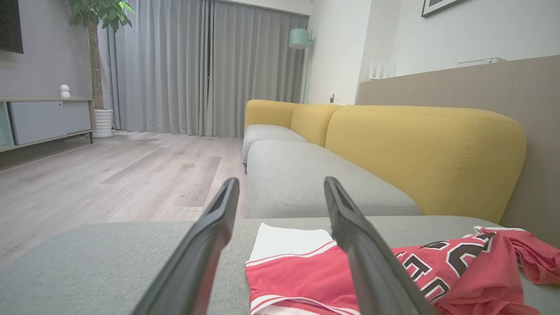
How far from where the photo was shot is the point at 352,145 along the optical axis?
131.9 cm

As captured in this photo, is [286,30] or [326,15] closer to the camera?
[326,15]

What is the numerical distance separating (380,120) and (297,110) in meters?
1.590

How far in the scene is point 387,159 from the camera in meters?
0.993

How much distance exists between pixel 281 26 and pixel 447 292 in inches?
152.50

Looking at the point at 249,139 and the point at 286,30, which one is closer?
the point at 249,139

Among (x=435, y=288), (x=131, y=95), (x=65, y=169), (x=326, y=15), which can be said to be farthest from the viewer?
(x=131, y=95)

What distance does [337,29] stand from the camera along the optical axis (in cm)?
231.1

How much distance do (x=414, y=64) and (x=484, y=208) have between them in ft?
4.318

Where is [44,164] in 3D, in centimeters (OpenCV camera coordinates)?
(-185.4, -2.7, 159.2)

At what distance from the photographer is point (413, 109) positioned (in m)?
0.946

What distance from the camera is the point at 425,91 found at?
1181mm

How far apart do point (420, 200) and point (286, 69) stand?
321.5cm

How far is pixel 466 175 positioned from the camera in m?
0.682

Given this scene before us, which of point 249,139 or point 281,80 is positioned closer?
point 249,139

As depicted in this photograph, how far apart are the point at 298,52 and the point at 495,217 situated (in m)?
3.427

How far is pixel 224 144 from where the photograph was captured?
9.734 feet

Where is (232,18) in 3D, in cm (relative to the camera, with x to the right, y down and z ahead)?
(-71.9, -224.2, 314.4)

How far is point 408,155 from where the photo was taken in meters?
0.871

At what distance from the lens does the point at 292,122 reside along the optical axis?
107.76 inches

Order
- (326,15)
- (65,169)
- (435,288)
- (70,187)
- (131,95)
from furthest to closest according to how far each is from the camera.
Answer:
(131,95) > (326,15) > (65,169) > (70,187) > (435,288)

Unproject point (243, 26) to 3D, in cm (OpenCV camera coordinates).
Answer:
(-55.0, -214.2, 320.3)

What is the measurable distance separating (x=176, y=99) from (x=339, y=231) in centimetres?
375.7
